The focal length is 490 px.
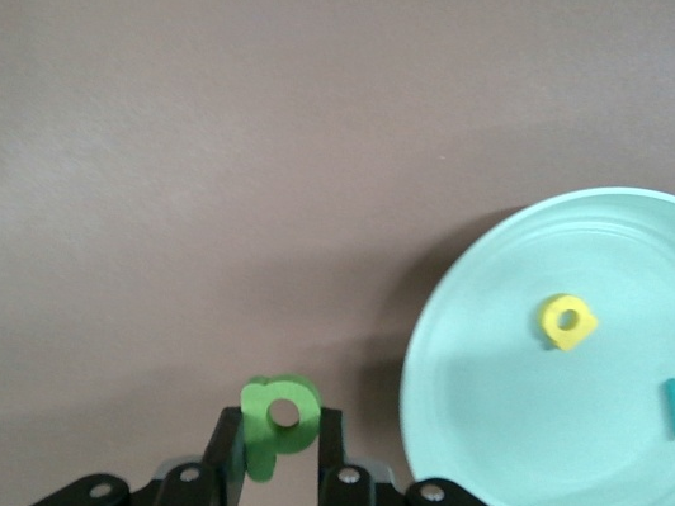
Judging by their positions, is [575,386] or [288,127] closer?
[288,127]

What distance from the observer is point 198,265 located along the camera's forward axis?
0.242 metres

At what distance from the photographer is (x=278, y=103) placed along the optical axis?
0.238 meters

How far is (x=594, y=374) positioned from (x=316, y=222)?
16.7cm

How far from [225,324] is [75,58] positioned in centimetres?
14.6

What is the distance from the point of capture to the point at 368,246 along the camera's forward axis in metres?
0.248

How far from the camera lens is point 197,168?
0.779 ft

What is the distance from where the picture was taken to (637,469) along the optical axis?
26.9 centimetres

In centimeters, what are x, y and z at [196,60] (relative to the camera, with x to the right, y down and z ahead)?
(-6.8, -9.2, 23.3)

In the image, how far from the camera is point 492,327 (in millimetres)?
251

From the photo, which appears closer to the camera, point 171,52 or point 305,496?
point 171,52

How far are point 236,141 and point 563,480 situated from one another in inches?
9.75

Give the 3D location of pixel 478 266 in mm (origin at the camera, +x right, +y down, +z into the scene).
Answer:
(68, 7, 240)

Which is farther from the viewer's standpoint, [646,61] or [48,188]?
[646,61]

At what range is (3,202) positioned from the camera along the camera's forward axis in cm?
23.0

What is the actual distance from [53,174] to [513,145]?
0.227m

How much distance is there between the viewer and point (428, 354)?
0.784 ft

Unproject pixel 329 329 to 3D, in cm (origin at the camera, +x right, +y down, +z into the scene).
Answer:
(-0.4, 3.9, 25.0)

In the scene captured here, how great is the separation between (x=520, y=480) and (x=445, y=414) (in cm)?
5.9

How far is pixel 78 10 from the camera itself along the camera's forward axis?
226 mm

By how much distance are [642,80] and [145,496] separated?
28.5 cm
